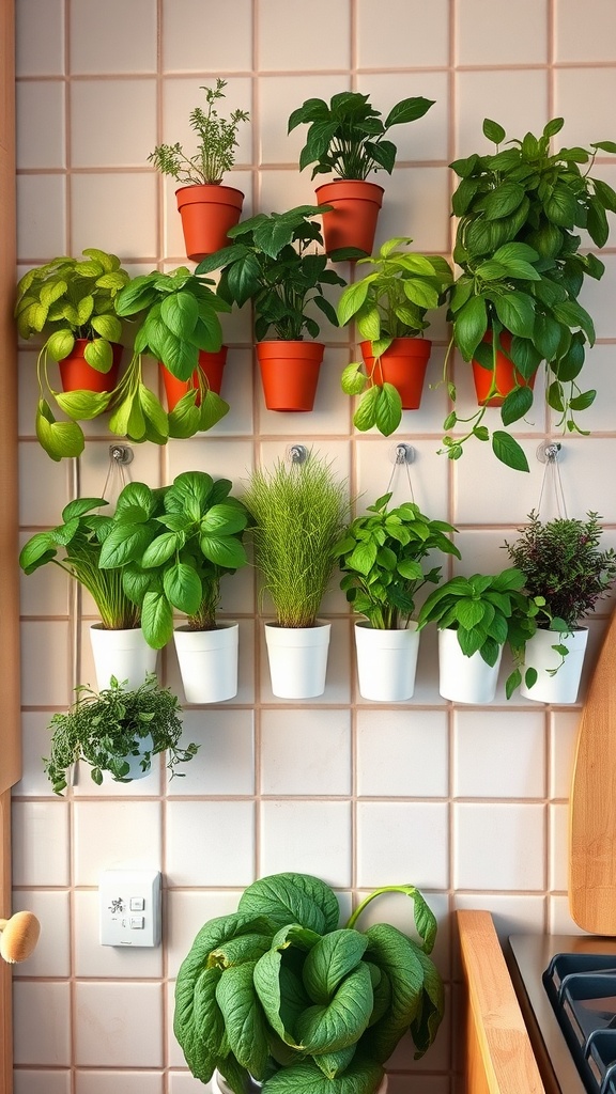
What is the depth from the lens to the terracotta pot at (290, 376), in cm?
114.0
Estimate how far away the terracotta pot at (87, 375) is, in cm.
117.2
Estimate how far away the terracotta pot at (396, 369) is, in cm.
114.1
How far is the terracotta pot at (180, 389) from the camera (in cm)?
116.7
